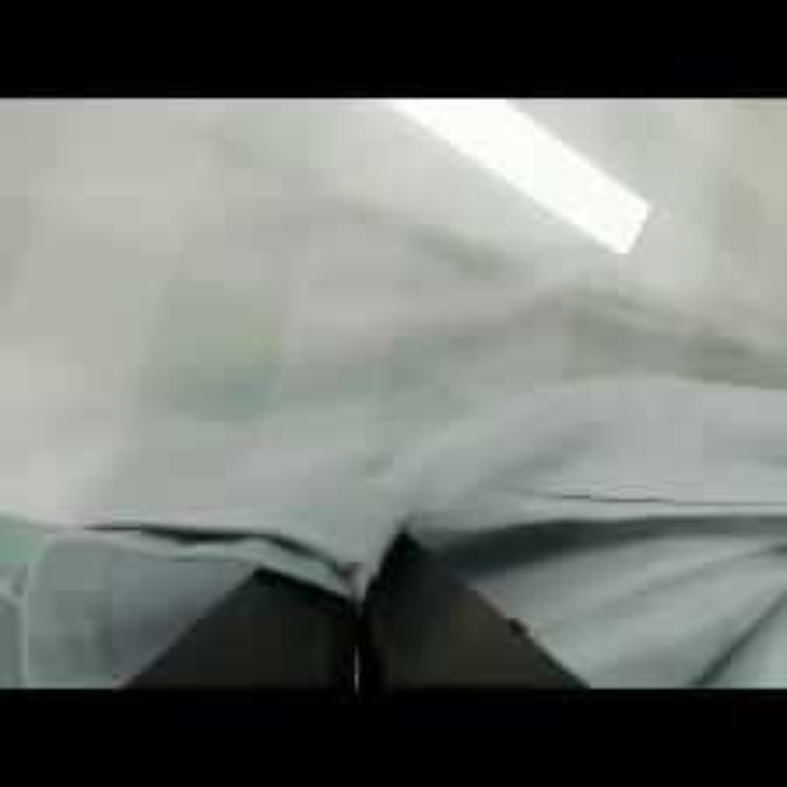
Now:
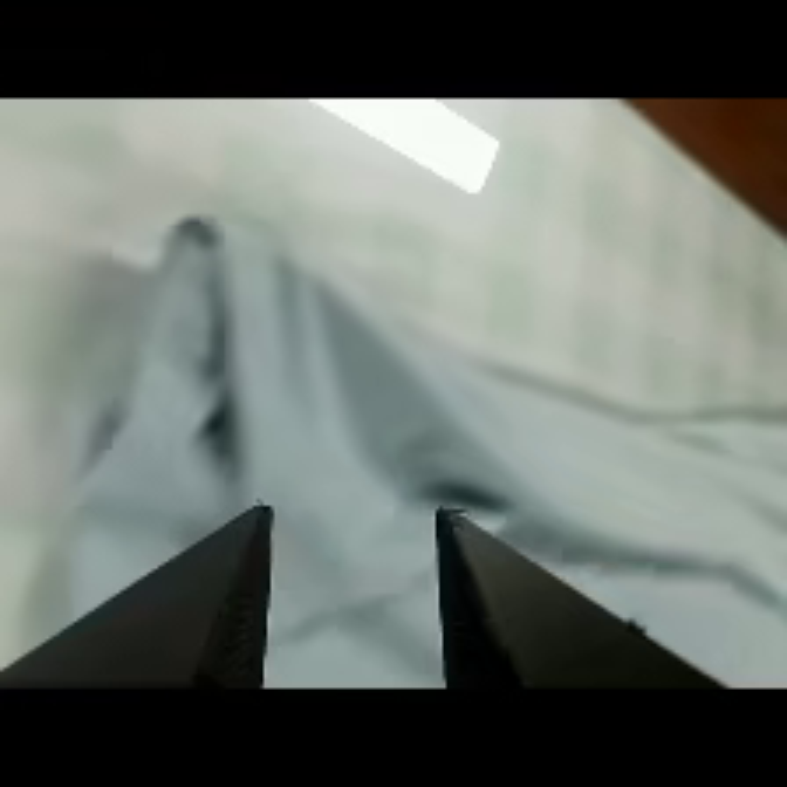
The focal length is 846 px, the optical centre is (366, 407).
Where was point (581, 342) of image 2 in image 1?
[718, 216]
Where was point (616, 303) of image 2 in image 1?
[765, 188]
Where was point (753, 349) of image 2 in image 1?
out of view
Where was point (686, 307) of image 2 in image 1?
out of view
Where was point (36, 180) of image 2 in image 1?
out of view
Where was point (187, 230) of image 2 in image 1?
out of view
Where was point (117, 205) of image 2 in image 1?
out of view
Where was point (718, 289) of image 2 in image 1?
out of view
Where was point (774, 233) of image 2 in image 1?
out of view
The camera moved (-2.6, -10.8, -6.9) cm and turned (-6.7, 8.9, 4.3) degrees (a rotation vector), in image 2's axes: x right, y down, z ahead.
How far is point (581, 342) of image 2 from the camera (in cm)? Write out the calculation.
Match in image 1: (718, 216)
Lens distortion: small
Without the rotation = (718, 216) rotated by (6.7, -8.9, -4.3) degrees = (563, 100)
Shift in y = 100 - 342 = -242 px
Pixels from centre = 100 - 407 = -307 px
Depth = (focal length * move down - pixels from centre * move ahead) / shift = (846 * (-10.8) - (-307) * (-6.9)) / (-242) = (-9136.8 - 2118.3) / (-242) = -11255.1 / (-242) = 46.5 cm
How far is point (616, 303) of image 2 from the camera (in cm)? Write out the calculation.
Match in image 1: (765, 188)
Lens distortion: small
Without the rotation = (765, 188) rotated by (6.7, -8.9, -4.3) degrees = (606, 70)
Shift in y = 70 - 303 = -233 px
Pixels from centre = 70 - 407 = -337 px
Depth = (focal length * move down - pixels from centre * move ahead) / shift = (846 * (-10.8) - (-337) * (-6.9)) / (-233) = (-9136.8 - 2325.3) / (-233) = -11462.1 / (-233) = 49.2 cm
